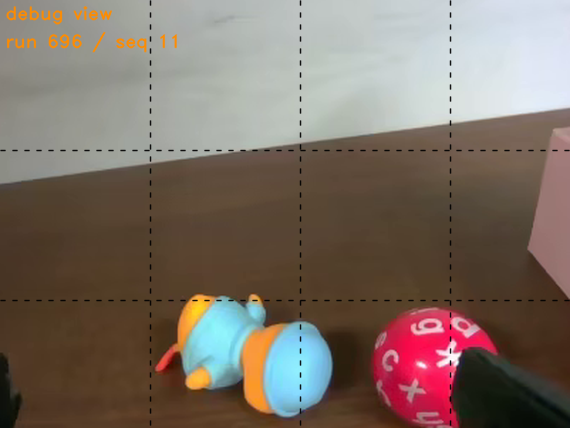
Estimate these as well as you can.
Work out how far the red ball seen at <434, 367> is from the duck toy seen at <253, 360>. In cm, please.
9.7 cm

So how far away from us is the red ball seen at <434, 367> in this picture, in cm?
23.7 cm

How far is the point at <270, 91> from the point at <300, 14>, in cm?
9.7 cm

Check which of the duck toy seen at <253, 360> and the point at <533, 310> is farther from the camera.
the point at <533, 310>

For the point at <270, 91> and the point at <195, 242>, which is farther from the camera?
the point at <270, 91>

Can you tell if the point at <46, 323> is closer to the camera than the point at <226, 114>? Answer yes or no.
yes

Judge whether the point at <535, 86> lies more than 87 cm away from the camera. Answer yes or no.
no

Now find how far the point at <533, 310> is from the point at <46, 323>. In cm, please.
36.9 cm

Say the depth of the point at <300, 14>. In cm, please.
54.5 cm

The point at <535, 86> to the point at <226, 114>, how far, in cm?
39.1 cm

